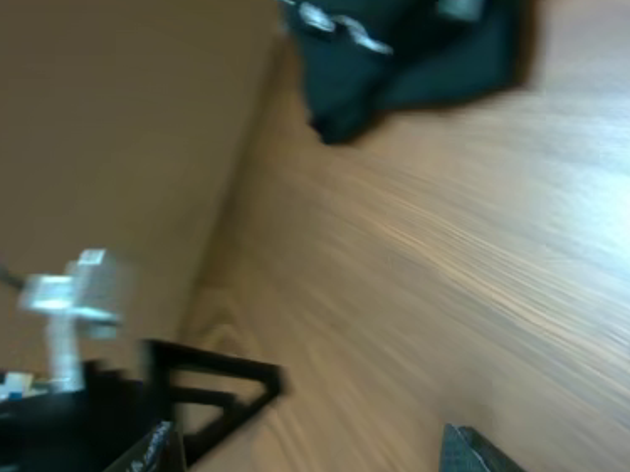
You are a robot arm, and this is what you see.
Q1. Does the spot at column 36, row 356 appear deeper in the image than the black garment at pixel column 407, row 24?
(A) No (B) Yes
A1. B

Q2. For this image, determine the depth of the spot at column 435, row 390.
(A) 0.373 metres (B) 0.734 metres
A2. A

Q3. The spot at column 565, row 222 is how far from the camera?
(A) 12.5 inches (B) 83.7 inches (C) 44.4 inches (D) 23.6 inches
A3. A

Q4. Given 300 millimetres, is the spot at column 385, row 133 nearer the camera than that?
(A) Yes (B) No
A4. B

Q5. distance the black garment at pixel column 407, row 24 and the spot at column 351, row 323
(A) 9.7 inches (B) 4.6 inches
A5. A

